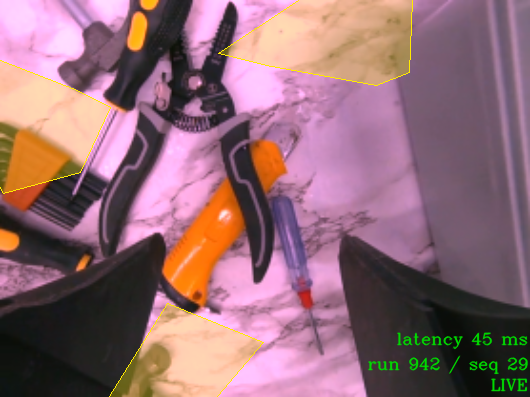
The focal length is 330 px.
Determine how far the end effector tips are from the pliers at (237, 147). 0.067 m.
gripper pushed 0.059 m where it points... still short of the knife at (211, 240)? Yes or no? No.
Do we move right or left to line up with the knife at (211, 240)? Left.
